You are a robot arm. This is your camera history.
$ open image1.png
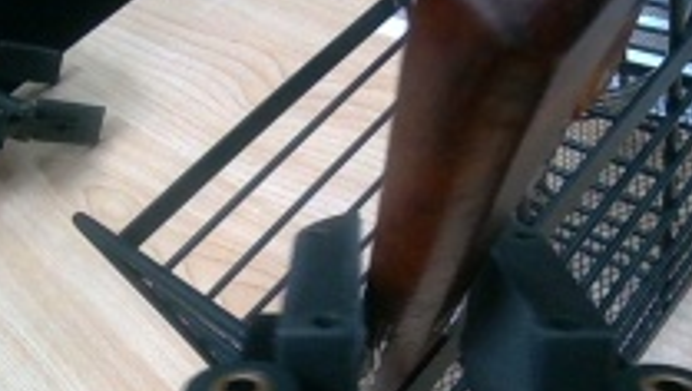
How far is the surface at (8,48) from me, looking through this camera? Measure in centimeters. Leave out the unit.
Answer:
46.6
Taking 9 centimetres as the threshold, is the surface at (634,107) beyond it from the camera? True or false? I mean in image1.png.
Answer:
True
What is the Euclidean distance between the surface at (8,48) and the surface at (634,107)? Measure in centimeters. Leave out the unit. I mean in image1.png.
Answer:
42.6
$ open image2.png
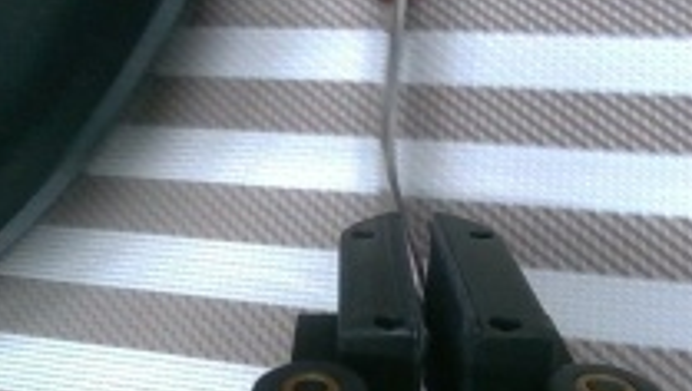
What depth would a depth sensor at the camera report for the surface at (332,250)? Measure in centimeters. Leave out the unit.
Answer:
13.4
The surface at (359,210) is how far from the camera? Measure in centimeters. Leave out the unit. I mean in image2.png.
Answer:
13.5
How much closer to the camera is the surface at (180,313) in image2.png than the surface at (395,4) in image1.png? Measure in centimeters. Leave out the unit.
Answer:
7.8
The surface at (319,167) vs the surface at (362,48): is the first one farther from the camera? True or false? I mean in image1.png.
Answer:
False
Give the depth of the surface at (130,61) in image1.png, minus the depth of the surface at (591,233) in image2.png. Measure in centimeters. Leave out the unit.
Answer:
36.2
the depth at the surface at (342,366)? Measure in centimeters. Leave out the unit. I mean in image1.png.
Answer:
7.4
